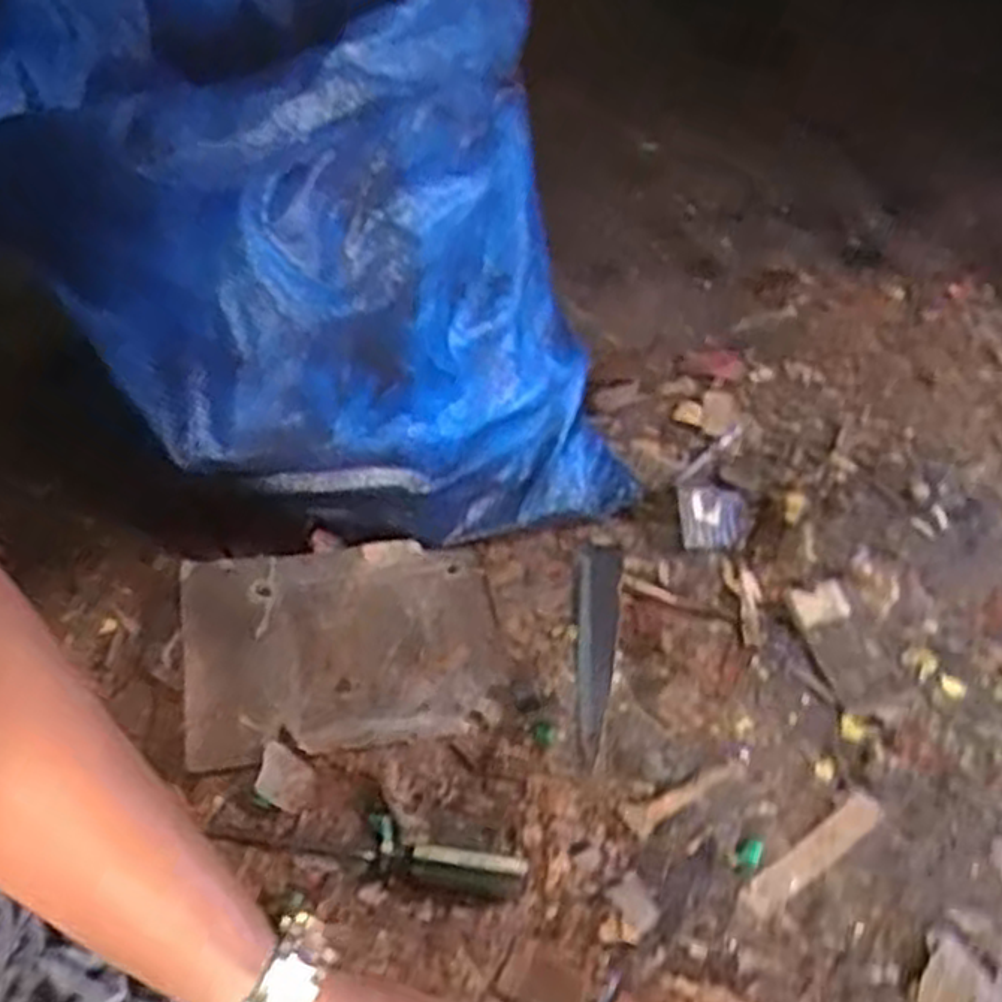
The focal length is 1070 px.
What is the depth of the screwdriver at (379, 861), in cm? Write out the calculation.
Edges: (214, 826), (511, 899)
Physical size across the view ~ 17.7 cm
Size in the image = sqrt((511 - 214)**2 + (899 - 826)**2) = 306 px
Distance = focal length * physical size / size in the image = 1070 * 17.7 / 306 = 61.9 cm
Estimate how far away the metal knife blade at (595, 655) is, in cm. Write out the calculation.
Edges: (601, 544), (589, 767)
Physical size across the view ~ 15.3 cm
Size in the image = sqrt((601 - 589)**2 + (767 - 544)**2) = 223 px
Distance = focal length * physical size / size in the image = 1070 * 15.3 / 223 = 73.4 cm
